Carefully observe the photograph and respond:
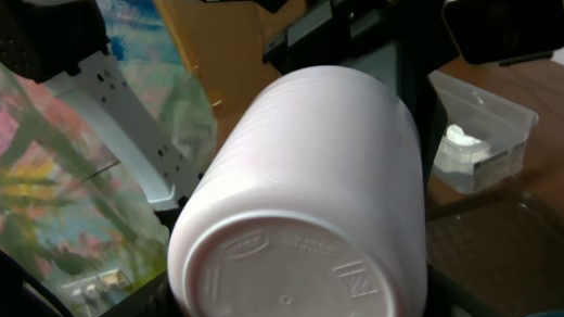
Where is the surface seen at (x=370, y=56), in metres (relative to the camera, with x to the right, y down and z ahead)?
(0.039, -0.045, 0.156)

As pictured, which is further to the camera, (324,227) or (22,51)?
(22,51)

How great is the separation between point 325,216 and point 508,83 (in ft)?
2.767

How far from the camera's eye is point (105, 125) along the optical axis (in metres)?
0.389

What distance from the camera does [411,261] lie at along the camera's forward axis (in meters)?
0.072

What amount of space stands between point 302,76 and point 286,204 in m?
0.055

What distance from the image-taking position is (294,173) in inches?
2.84

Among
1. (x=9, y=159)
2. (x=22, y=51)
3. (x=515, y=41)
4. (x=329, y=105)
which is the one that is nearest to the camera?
(x=329, y=105)

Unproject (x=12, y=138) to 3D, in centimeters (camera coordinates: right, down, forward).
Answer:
(-78.1, -5.8, 103.5)

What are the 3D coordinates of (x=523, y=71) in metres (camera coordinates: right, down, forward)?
(0.533, -0.193, 0.761)

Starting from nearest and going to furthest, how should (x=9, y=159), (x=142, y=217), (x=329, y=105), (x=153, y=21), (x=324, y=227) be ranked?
(x=324, y=227), (x=329, y=105), (x=153, y=21), (x=9, y=159), (x=142, y=217)

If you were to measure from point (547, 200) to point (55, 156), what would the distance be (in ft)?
4.015

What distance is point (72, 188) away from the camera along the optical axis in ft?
3.779

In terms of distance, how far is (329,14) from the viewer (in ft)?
0.528

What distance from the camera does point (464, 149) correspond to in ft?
1.653

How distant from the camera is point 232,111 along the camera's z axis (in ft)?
3.406

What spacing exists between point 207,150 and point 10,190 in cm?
64.3

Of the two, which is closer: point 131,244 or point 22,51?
point 22,51

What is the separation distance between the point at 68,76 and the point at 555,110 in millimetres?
762

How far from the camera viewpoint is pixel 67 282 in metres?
1.378

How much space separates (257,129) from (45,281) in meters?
1.630

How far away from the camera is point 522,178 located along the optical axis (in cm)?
52.5

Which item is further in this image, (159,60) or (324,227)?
(159,60)
